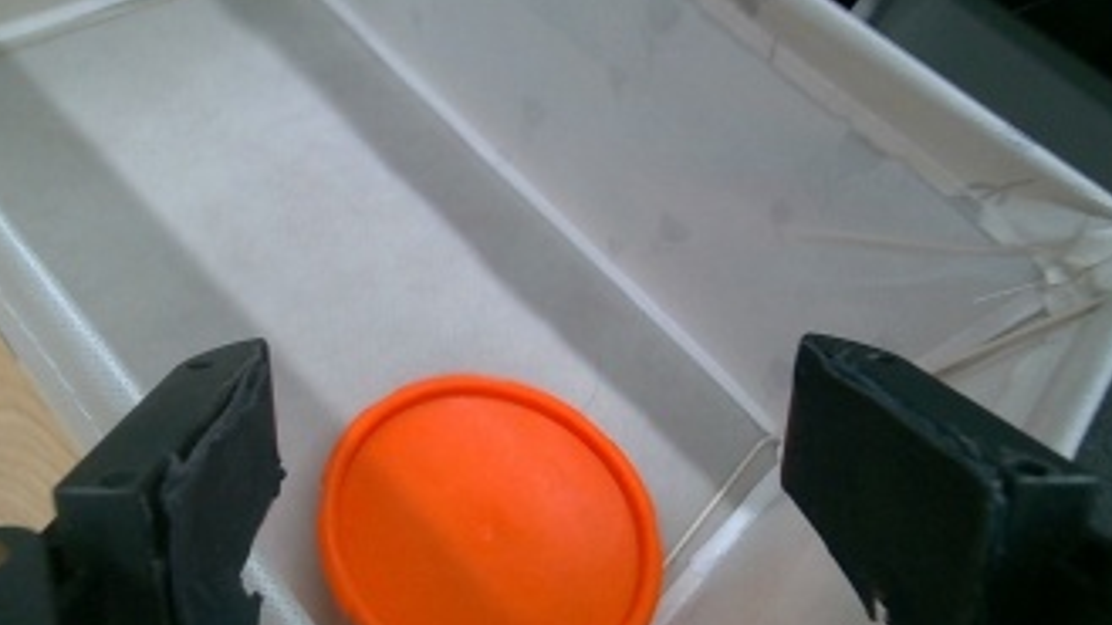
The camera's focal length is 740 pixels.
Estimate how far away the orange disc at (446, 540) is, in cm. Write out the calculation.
Real span ≈ 13.8 cm
Opposite edges: (319, 540), (660, 540)
Span in pixels = 660 - 319 = 341 px
Depth = focal length × real span / span in pixels = 740 × 13.8 / 341 = 29.9 cm
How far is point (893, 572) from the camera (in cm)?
7.8
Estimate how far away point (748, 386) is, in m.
0.39
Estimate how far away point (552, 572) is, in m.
0.29
